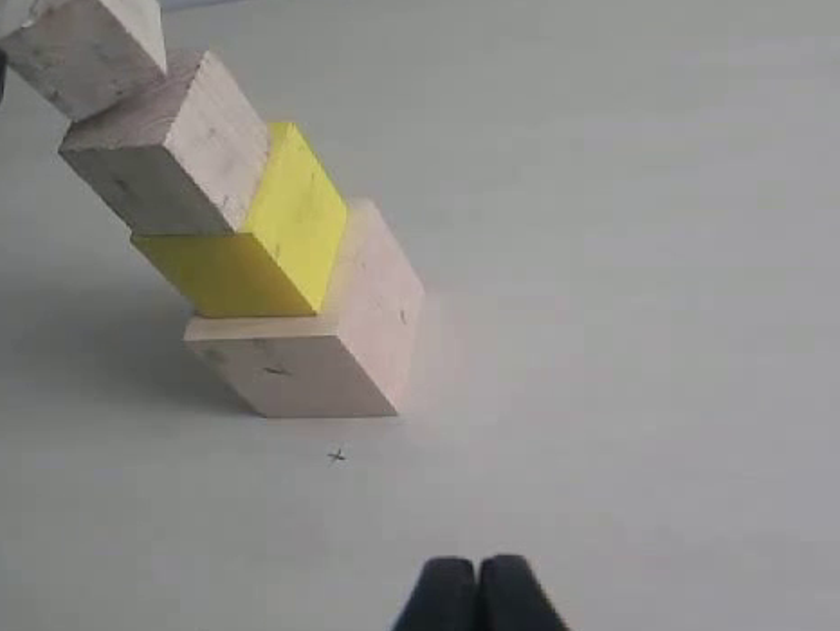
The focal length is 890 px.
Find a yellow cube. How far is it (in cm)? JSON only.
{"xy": [262, 271], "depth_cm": 37.1}
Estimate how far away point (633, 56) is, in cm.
53.5
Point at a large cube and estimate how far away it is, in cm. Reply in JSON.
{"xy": [82, 40], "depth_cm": 29.2}
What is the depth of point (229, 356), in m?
0.422
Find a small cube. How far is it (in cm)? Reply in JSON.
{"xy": [334, 365], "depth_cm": 41.3}
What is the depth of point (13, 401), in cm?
54.9
